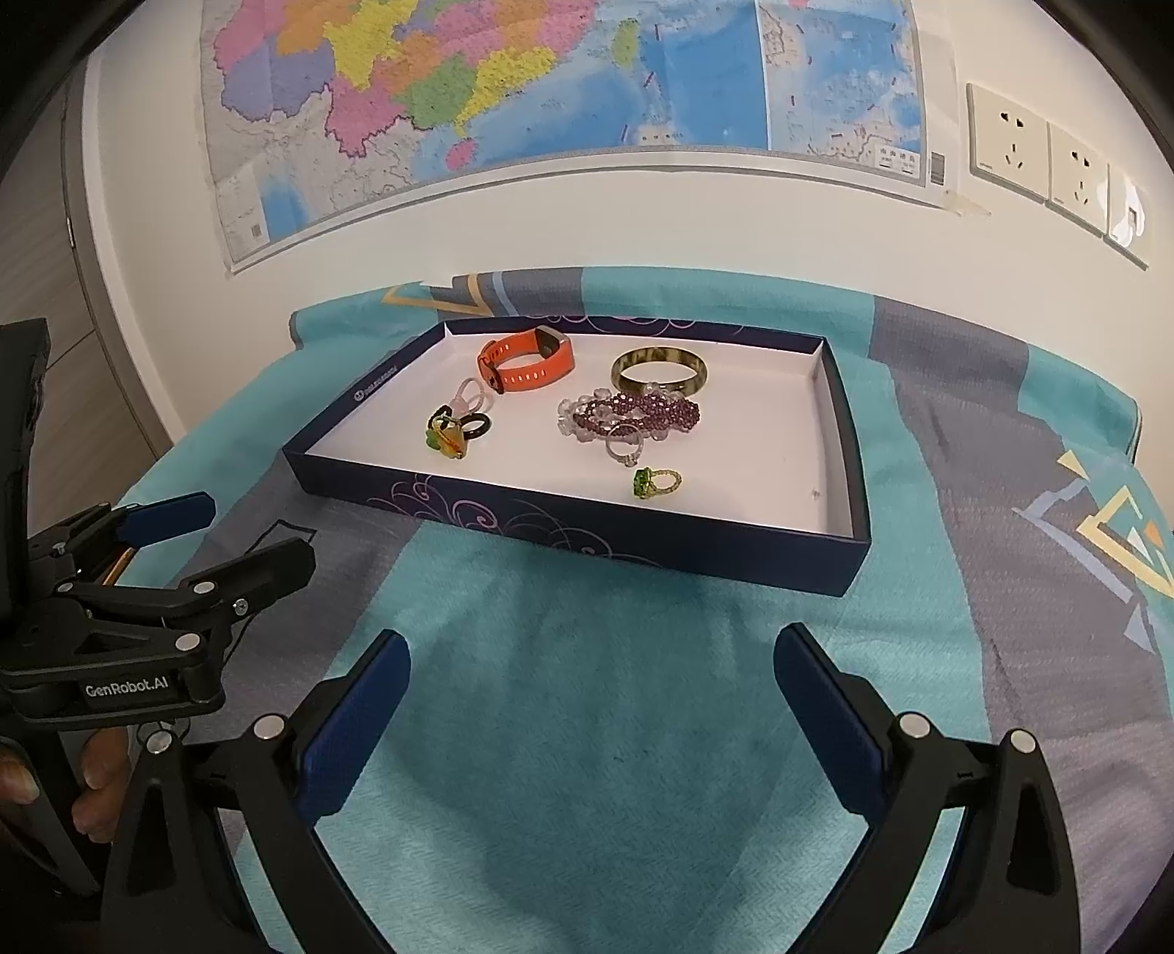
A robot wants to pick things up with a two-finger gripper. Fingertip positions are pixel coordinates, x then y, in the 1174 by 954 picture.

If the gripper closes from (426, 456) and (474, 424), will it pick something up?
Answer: Yes

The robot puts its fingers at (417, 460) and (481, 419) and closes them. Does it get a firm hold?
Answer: Yes

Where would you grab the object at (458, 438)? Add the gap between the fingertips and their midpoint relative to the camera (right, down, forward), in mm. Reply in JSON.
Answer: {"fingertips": [[423, 458], [477, 422]], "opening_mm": 40, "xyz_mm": [-79, -39, 248]}

